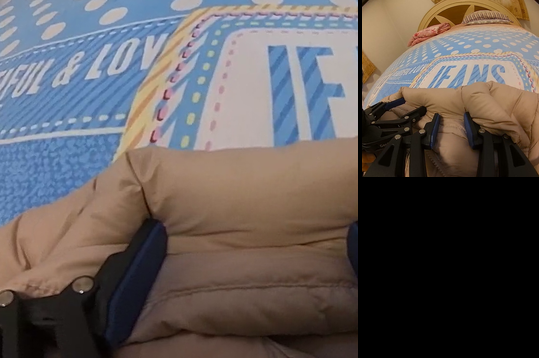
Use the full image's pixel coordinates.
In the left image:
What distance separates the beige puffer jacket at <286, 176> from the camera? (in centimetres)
about 10.2 centimetres
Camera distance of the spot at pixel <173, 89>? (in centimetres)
about 17.7 centimetres
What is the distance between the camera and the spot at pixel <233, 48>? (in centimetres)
about 19.0 centimetres
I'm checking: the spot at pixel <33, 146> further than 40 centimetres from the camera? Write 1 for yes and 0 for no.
0
